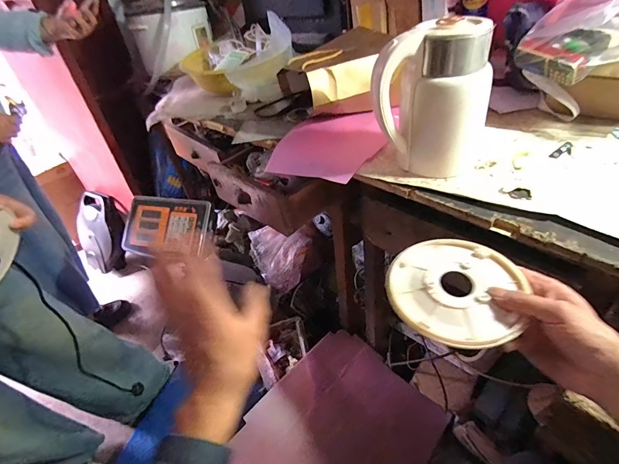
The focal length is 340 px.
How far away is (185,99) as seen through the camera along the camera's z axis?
41.56 inches

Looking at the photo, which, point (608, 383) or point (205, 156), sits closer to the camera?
point (608, 383)

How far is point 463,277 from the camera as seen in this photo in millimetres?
389

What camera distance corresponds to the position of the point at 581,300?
33.8 cm

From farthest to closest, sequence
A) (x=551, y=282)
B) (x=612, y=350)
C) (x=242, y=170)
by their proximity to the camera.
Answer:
(x=242, y=170)
(x=551, y=282)
(x=612, y=350)

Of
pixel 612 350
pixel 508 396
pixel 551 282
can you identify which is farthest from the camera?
pixel 508 396

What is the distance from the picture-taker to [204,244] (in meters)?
0.808

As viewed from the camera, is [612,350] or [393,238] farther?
[393,238]

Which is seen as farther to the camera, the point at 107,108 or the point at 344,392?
the point at 107,108

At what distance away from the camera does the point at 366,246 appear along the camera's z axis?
0.925m

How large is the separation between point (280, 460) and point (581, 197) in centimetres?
89.1

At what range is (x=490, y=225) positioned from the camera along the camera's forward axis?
52.8cm

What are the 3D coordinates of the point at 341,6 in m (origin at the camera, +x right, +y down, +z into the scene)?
(0.096, -0.678, 1.024)

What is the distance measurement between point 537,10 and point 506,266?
66.2cm

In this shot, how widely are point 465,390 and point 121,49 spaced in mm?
1941

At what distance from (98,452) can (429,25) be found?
1.459 metres

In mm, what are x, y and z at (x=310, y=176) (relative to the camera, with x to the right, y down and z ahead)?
(2, -116, 709)

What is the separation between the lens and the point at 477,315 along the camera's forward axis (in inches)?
14.06

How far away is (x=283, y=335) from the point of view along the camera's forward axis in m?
1.145

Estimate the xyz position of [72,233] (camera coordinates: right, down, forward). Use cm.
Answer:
(-119.2, 0.5, 171.2)

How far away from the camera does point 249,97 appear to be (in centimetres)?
104.7

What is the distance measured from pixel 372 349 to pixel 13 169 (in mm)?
1223

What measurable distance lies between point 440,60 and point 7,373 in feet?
3.650
